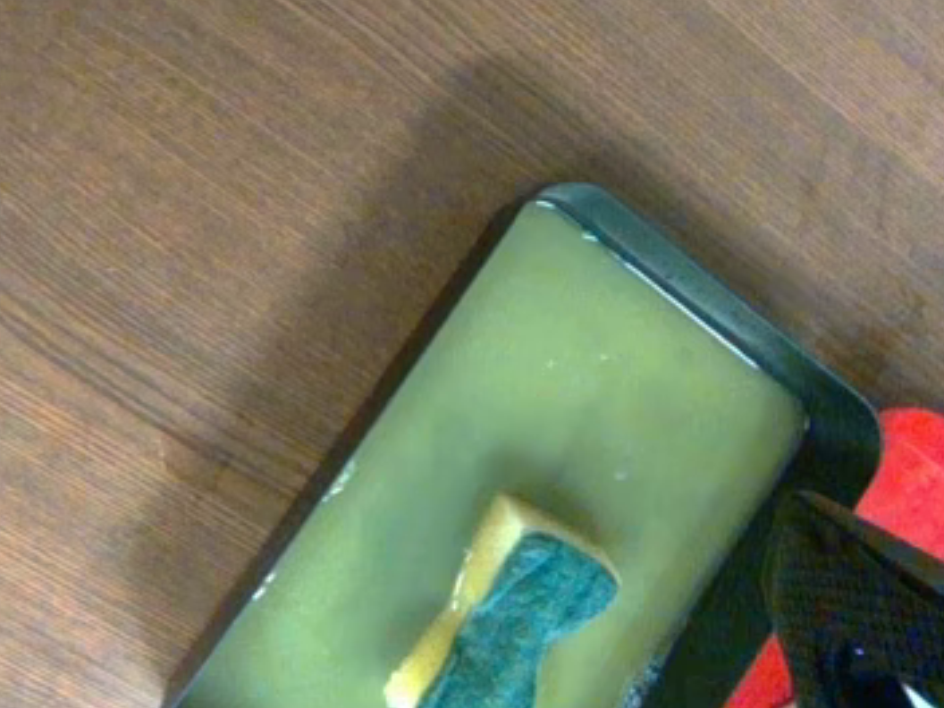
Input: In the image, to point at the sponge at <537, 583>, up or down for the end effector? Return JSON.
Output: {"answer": "down"}
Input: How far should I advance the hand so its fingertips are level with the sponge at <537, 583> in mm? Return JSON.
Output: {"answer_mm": 170}
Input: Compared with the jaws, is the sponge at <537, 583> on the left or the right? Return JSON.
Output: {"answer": "right"}
